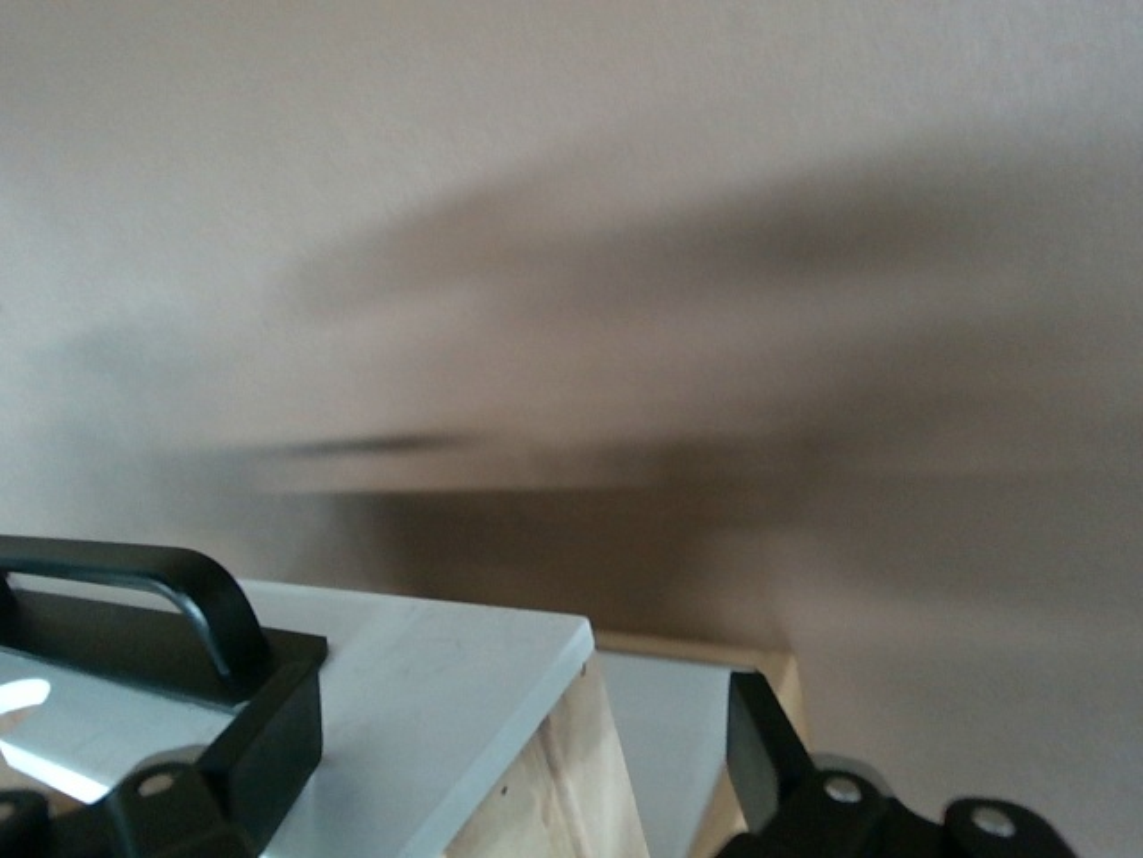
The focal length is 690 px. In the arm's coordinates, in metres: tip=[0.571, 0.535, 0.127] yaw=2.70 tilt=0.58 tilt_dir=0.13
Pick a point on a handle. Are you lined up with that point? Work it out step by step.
Handle: at (184, 576)
Spot straight below the gripper: (530, 683)
Error right in the picture ≈ -0.082 m
Error up in the picture ≈ 0.021 m
Picture right, in the arm's axes = (cos(yaw), sin(yaw)) = (cos(2.70), sin(2.70)) = (-0.904, 0.427)
Picture up, in the arm's axes = (-sin(yaw), cos(yaw)) = (-0.427, -0.904)
Move = error right * picture right + error up * picture up = -0.082 * (-0.904, 0.427) + 0.021 * (-0.427, -0.904) = (0.065, -0.054) m
Target = tip + move = (0.571, 0.535) + (0.065, -0.054) = (0.636, 0.481) m
Distance to move = sqrt(0.065^2 + (-0.054)^2) = 0.085 m
Lined up (within 0.02 m)? 0.085 >= 0.02, so no
